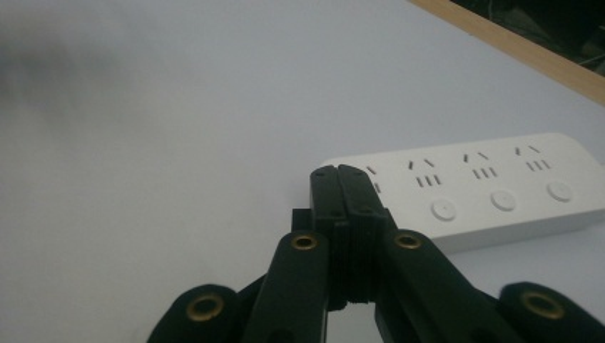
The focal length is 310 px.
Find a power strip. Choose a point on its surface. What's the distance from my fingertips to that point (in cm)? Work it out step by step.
Where the fingertips would meet: pixel (326, 189), depth ≈ 11.2 cm
Power strip: pixel (510, 189), depth ≈ 20.2 cm
Ahead = object depth − fingertip depth = 20.2 − 11.2 = 9.0 cm
Right of the fingertips ≈ 12.8 cm
Down from the fingertips ≈ 0.5 cm
Straight-line distance = √(ahead² + right² + down²) = √(9.0² + 12.8² + 0.5²) = 15.7 cm
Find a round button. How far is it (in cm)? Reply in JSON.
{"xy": [441, 207], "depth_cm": 18.9}
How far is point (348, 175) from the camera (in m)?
0.101
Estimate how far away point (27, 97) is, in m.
0.272
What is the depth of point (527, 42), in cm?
39.9
